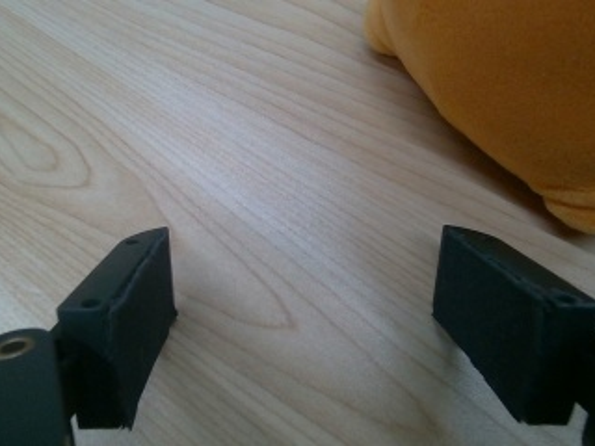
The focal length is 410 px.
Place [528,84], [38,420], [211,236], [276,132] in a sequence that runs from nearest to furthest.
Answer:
[38,420], [528,84], [211,236], [276,132]

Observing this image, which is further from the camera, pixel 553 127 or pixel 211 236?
pixel 211 236

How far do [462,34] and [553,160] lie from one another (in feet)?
0.124

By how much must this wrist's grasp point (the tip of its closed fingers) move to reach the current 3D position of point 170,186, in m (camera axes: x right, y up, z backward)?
(-0.041, 0.018, -0.012)

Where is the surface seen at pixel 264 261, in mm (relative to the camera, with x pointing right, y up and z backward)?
(-9, -11, -114)

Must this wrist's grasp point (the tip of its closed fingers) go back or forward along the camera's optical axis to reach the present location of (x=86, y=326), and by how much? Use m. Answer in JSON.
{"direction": "back", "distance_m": 0.055}

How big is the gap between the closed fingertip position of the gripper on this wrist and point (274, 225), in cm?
1.2

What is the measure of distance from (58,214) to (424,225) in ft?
0.361

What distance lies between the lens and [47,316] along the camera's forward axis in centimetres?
10.2

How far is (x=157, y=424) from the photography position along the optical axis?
3.60 inches

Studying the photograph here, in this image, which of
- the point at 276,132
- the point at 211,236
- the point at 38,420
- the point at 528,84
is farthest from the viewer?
the point at 276,132

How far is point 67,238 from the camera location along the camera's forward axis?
113 mm

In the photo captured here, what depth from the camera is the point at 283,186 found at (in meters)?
0.127

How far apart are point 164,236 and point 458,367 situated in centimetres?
7.8

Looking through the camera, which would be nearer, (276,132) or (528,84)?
(528,84)

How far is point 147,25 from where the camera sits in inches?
6.48

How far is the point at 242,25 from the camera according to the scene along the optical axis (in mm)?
167

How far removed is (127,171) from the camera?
0.126 m

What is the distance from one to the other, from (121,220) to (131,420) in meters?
0.067

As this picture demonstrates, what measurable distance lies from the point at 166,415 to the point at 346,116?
0.355ft

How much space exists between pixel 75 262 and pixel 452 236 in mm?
98

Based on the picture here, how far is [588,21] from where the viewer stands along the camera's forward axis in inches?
3.10

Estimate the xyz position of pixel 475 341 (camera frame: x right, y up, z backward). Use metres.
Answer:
(0.033, -0.022, -0.079)

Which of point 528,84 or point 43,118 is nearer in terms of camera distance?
point 528,84

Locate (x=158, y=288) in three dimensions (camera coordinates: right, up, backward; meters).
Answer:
(-0.028, -0.013, -0.080)

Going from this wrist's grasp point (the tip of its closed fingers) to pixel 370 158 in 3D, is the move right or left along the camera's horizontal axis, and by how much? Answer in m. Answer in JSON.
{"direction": "right", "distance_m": 0.023}

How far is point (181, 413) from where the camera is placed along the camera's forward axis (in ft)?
0.305
